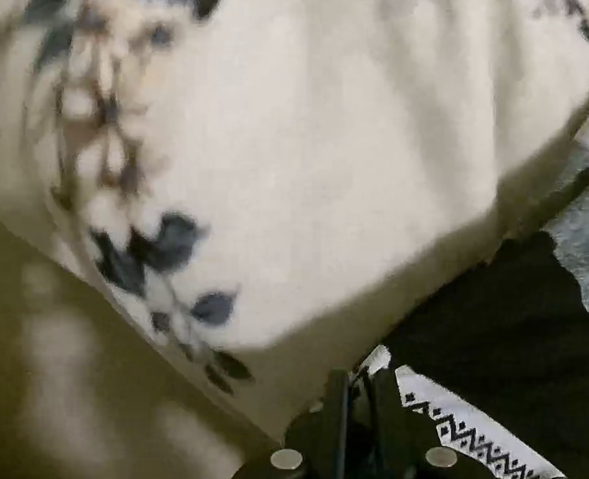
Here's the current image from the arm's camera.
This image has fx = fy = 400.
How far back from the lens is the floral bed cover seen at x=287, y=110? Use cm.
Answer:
About 16.2 centimetres.
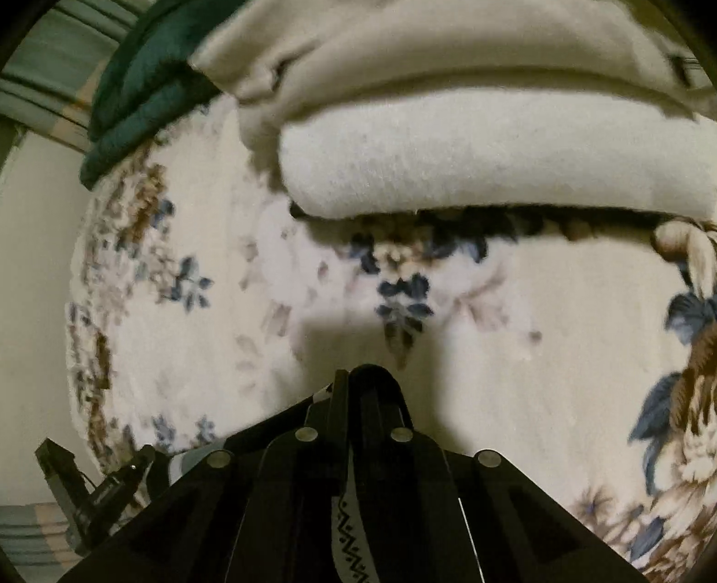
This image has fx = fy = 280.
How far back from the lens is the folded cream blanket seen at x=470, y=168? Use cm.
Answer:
About 11.5 centimetres.
